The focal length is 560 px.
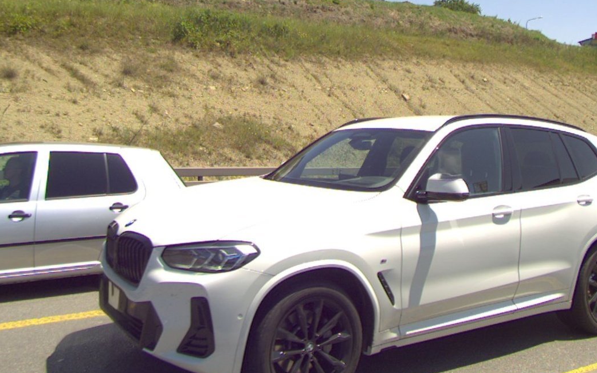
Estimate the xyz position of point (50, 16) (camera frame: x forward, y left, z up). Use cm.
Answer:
(1760, 806, 531)

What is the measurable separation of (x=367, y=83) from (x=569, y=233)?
18.7 m

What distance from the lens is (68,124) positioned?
1373 cm

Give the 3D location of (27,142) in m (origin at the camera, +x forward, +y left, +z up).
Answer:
(12.62, 6.25, 0.97)

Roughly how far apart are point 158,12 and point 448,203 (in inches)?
724

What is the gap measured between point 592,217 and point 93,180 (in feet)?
14.9

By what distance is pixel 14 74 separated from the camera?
47.7ft

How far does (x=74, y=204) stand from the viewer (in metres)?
5.22

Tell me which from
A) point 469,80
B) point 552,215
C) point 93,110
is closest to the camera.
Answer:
point 552,215

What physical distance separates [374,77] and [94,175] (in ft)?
62.0

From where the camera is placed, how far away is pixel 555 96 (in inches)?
1165

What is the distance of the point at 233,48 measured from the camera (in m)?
20.7

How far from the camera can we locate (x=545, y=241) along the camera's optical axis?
4.22 metres

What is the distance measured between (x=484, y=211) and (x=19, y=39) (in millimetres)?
15923

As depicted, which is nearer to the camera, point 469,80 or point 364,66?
point 364,66

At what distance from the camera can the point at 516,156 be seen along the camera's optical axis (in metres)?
4.75

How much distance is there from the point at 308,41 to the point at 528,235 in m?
20.5

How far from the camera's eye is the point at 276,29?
23.4 meters

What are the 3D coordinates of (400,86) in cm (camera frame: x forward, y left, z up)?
(2359, -424, 403)

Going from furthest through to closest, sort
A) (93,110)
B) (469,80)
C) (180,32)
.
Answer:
(469,80) → (180,32) → (93,110)

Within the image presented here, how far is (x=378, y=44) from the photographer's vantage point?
26.5 metres

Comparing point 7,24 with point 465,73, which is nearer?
point 7,24

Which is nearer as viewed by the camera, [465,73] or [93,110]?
[93,110]
